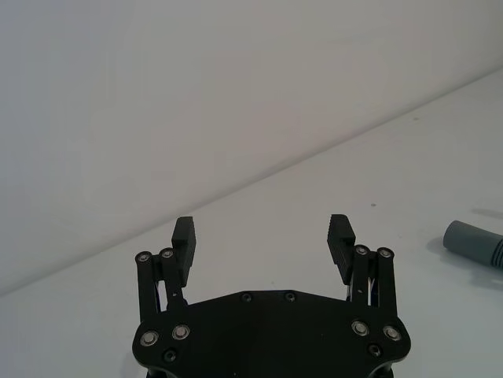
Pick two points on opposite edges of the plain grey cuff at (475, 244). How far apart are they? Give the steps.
True span ≈ 3.1 cm
Opposite edges: (470, 260), (481, 229)
Apparent span = sqrt((481 - 470)^2 + (260 - 229)^2) = 33 px
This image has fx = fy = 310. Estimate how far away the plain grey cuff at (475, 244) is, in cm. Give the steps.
Depth = focal length * true span / apparent span = 310 * 3.1 / 33 = 29.1 cm
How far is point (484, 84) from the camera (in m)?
0.67
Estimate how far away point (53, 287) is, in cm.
35.4
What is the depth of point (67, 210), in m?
0.37
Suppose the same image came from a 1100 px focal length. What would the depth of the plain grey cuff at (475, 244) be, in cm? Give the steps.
Depth = focal length * true span / apparent span = 1100 * 3.1 / 33 = 103.3 cm
